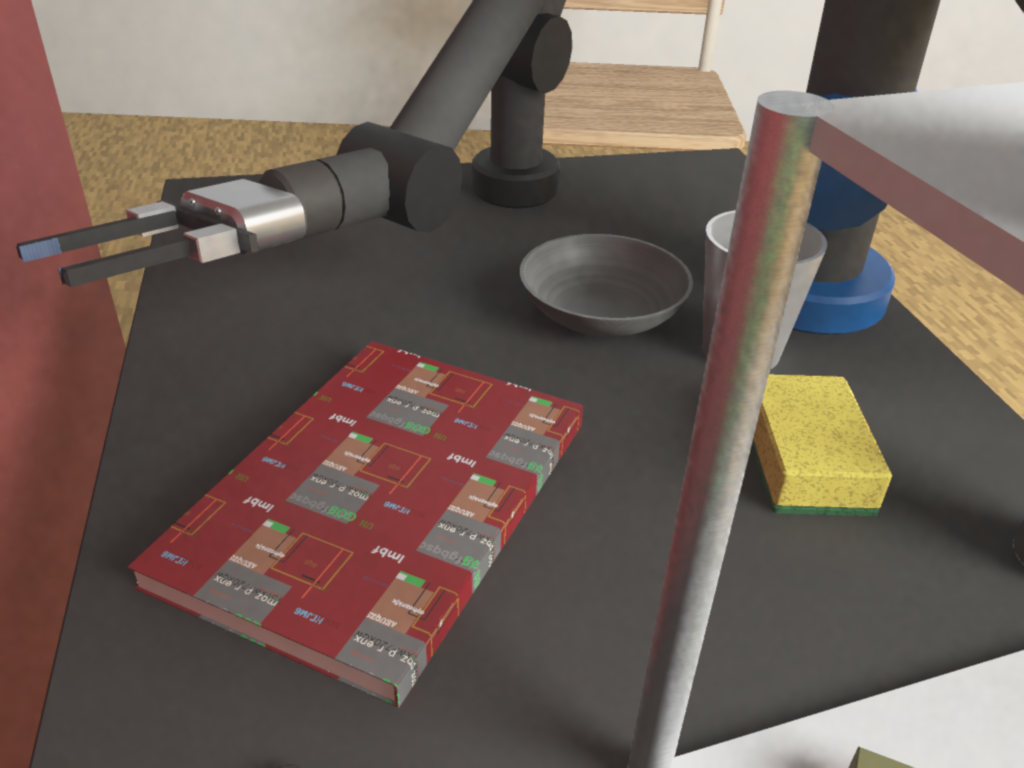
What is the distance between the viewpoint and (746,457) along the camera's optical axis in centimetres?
29.4

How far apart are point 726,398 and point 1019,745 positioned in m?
0.286

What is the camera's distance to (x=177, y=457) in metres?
0.586

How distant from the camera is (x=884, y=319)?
0.750m

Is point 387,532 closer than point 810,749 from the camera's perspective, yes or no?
No

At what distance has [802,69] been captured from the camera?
2.735m

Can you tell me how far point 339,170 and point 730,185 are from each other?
1.576 feet

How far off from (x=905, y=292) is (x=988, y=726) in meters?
1.872

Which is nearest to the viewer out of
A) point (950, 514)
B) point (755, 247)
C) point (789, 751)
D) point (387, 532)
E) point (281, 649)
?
point (755, 247)

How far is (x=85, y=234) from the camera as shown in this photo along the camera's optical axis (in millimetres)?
574

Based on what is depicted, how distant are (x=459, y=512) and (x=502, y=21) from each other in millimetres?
431

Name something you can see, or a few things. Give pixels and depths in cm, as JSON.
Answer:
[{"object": "sponge", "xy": [817, 449], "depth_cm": 55.8}]

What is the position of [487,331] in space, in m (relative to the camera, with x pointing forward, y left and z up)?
(0.718, 0.020, 0.042)

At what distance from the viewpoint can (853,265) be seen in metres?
0.723

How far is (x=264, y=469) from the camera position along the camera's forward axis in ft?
1.814

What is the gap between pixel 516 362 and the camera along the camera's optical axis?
68.4 centimetres

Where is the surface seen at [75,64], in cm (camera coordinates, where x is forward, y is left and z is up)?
(280.3, 136.1, 99.6)

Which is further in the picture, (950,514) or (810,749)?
(950,514)
